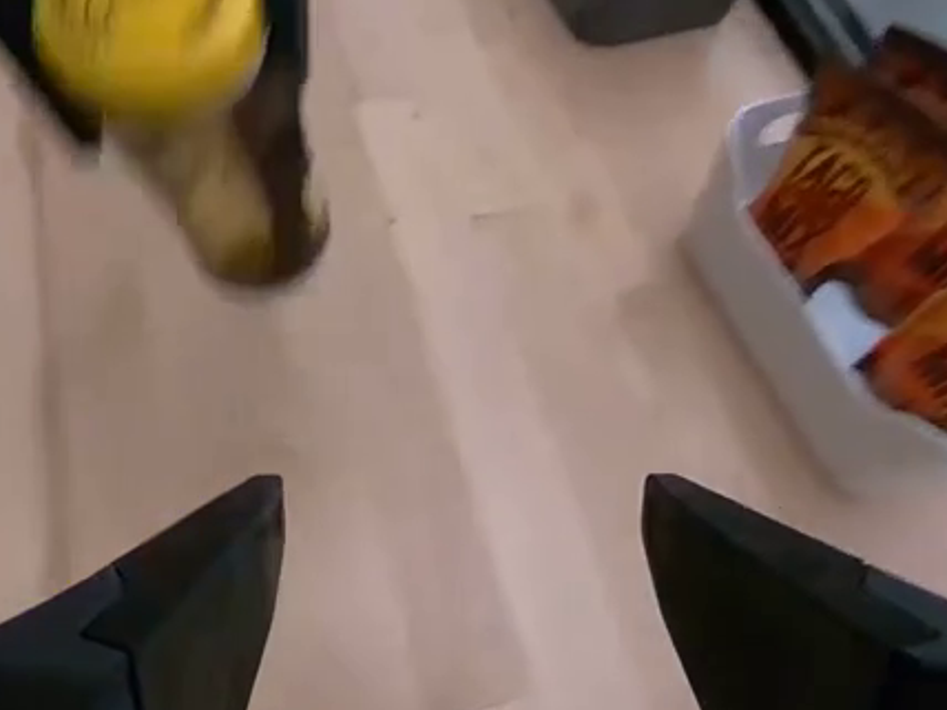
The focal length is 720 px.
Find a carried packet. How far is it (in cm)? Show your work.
Location: (868, 162)
Endpoints: (801, 124), (894, 229)
Size in pixels = √((894 - 801)² + (229 - 124)²) = 140 px
Physical size ≈ 6.3 cm
Distance = focal length · physical size / size in pixels = 720 · 6.3 / 140 = 32.4 cm
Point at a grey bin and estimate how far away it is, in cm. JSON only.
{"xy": [614, 23], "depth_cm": 45.9}
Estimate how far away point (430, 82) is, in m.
0.46
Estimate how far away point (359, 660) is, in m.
0.31
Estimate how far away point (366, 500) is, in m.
0.34
